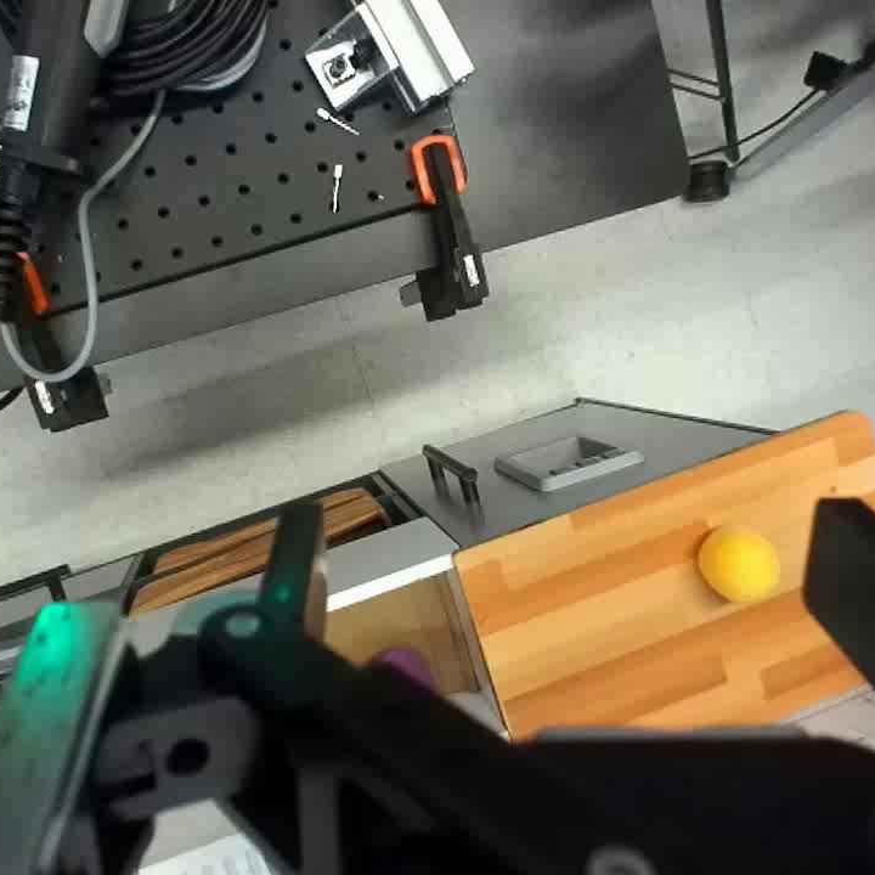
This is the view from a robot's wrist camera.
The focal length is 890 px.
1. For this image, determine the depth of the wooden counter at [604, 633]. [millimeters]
744 millimeters
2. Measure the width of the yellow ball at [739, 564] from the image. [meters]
0.061 meters
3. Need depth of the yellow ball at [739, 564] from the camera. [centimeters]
71.2 centimeters
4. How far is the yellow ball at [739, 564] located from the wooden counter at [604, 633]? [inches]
4.8 inches
